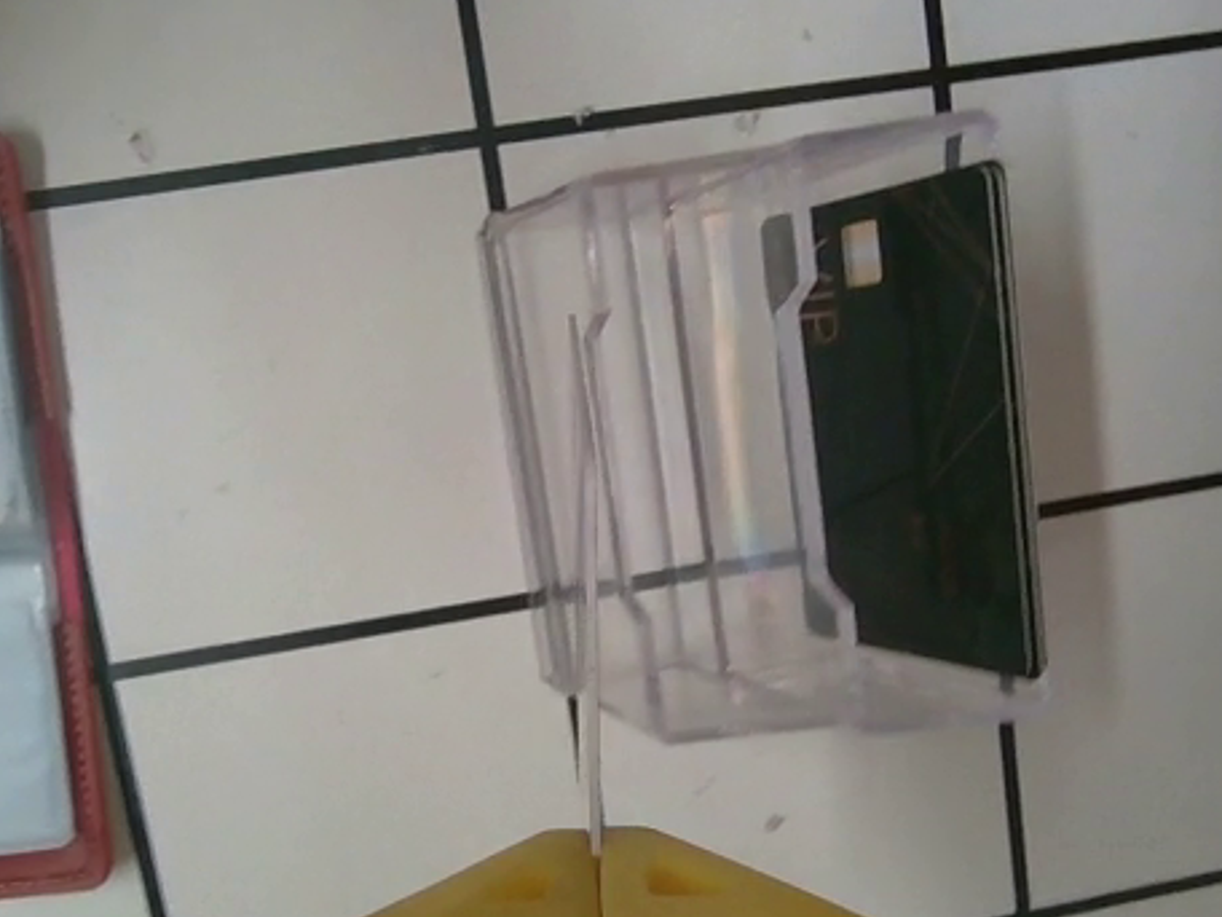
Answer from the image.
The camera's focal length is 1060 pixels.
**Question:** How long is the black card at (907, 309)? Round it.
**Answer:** Best guess, 3 in.

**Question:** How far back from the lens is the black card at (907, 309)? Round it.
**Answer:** The camera is 7 in from the black card at (907, 309).

